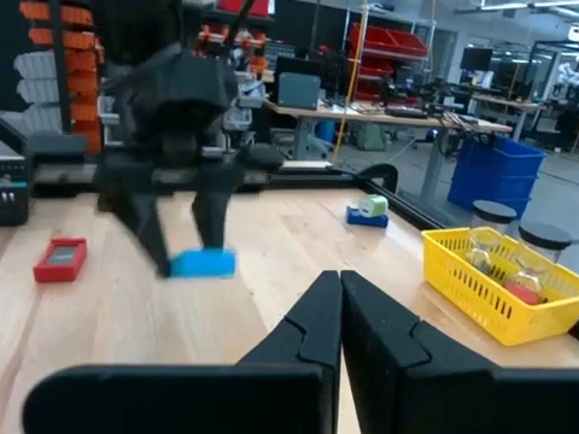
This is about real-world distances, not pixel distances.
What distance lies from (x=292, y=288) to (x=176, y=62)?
0.825ft

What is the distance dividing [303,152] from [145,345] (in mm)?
2287

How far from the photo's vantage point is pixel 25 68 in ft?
7.134

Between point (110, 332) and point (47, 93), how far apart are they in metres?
2.377

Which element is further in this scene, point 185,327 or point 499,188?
point 499,188

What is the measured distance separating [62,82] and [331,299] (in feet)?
8.463

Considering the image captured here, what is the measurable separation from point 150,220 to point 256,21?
2.015 meters

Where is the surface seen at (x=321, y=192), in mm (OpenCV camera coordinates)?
(59, -45, 714)

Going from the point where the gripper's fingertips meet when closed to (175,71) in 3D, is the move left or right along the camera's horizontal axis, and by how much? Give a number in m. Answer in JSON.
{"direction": "left", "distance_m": 0.086}

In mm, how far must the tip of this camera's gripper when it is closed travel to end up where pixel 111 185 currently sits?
206

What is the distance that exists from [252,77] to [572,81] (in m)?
4.420

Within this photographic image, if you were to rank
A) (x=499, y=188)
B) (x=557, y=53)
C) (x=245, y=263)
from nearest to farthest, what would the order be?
(x=245, y=263) → (x=499, y=188) → (x=557, y=53)

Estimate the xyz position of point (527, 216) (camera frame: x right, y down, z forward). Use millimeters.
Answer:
(1943, -5, 3112)

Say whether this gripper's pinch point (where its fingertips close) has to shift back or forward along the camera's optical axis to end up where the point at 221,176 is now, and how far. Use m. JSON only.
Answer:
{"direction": "forward", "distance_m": 0.192}

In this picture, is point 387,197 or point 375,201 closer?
point 375,201

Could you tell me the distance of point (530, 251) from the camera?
14.72 inches

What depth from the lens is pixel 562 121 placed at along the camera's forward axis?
16.020 ft

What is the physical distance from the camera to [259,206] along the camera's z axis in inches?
24.41

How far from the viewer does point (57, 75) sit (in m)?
2.154

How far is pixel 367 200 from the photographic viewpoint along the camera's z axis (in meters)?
0.583

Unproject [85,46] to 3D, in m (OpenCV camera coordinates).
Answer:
(-1.117, -0.933, 2.147)

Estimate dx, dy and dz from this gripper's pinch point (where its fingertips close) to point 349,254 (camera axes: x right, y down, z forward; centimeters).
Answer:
(6.3, 3.0, 39.1)

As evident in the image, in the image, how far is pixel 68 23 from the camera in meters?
2.091

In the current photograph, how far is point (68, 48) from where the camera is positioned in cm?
214.2

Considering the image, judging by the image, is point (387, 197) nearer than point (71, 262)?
No

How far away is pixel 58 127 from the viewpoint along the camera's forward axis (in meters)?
2.286

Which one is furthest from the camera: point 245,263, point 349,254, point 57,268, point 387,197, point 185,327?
point 387,197
